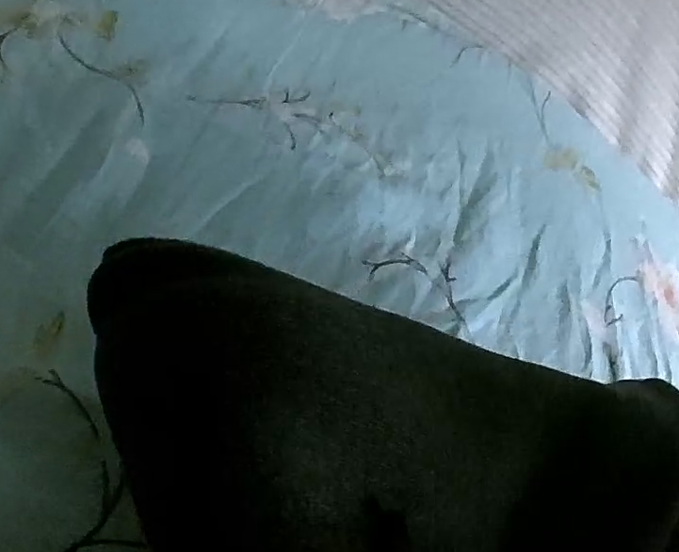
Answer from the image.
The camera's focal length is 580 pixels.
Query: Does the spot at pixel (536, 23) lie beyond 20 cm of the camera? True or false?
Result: True
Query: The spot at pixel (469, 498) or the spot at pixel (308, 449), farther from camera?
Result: The spot at pixel (469, 498)
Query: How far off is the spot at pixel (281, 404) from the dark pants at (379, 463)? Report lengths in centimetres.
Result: 2.6 cm
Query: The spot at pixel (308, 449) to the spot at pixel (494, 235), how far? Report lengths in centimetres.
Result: 28.9 cm
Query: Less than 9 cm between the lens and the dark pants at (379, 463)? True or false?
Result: False
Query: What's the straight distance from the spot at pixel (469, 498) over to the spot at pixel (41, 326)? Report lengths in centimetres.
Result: 14.2 cm
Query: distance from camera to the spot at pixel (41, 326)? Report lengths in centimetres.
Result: 17.2 cm
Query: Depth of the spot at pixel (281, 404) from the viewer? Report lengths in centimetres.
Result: 11.0 cm
